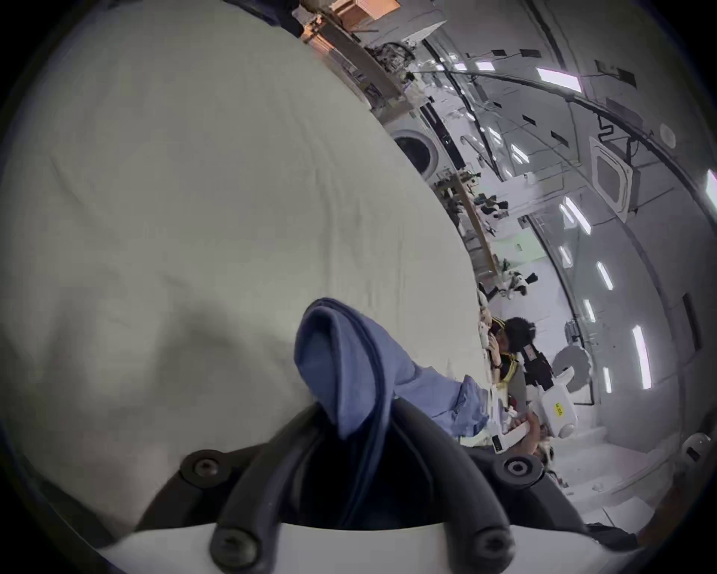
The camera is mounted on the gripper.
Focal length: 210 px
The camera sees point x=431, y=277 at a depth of 21.4 inches.
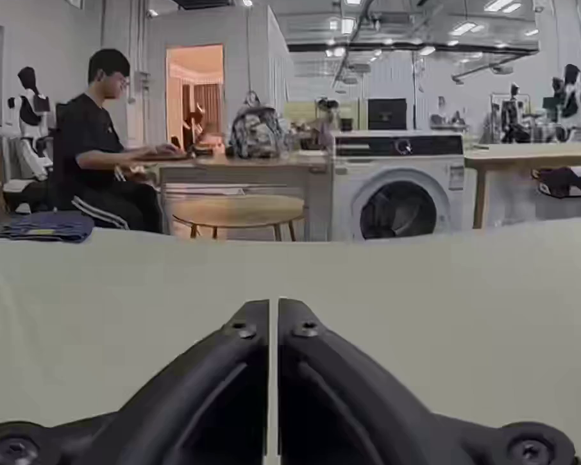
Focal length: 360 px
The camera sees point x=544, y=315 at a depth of 22.3 inches.
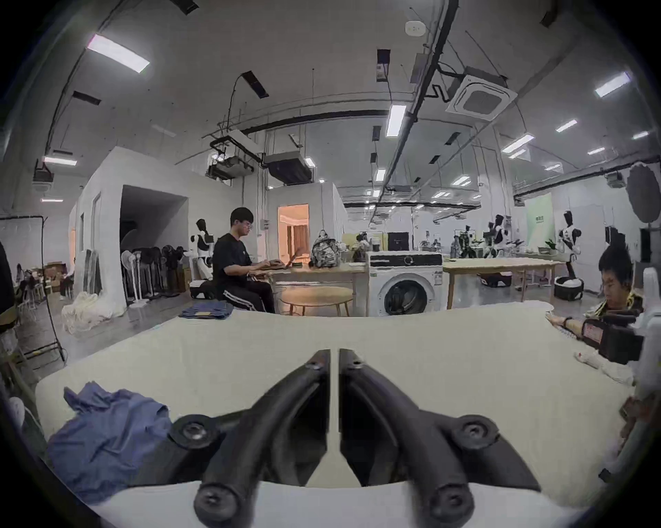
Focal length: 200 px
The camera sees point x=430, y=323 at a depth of 31.2 inches.
